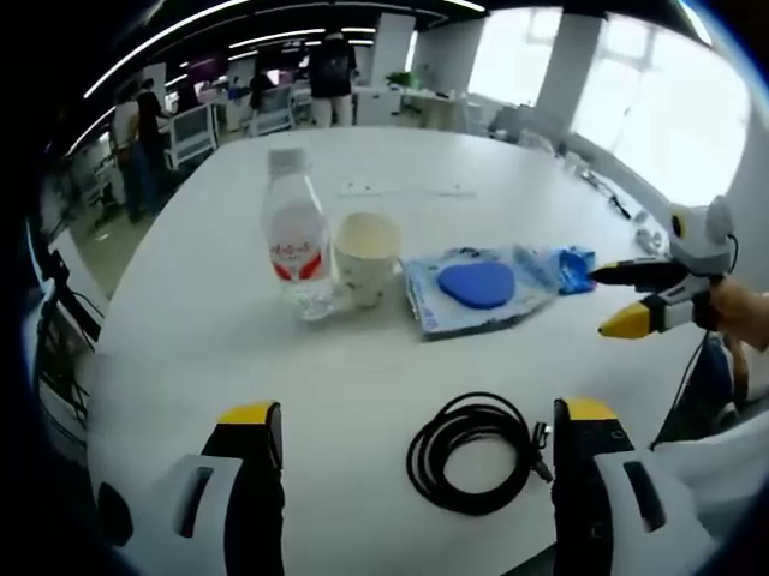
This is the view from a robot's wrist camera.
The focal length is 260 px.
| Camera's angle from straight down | 42 deg |
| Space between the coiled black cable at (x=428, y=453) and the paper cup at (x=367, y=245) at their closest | 4.8 inches |
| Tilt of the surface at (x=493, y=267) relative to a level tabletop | 6 deg |
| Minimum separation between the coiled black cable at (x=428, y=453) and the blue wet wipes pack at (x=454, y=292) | 2.6 inches |
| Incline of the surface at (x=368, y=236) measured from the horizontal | 25 deg |
